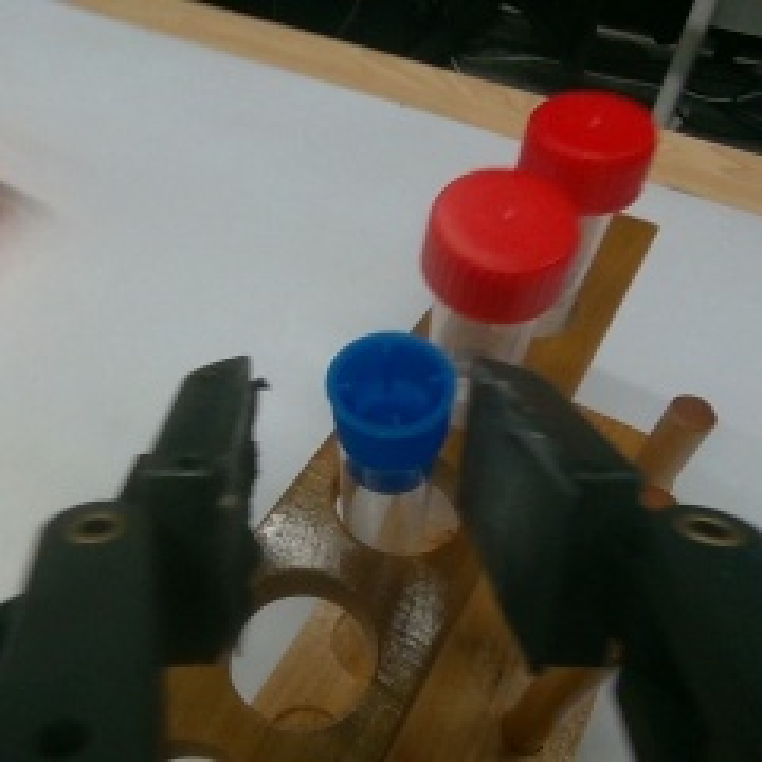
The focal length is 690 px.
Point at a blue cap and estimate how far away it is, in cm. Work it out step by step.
Location: (392, 373)
Edge pixels: (392, 334), (392, 468)
Size in pixels = 468 - 334 = 134 px
Actual size ≈ 1.5 cm
Depth = focal length * actual size / size in pixels = 690 * 1.5 / 134 = 7.7 cm
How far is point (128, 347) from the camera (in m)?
0.264
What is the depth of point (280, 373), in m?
0.254
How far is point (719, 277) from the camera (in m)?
0.285
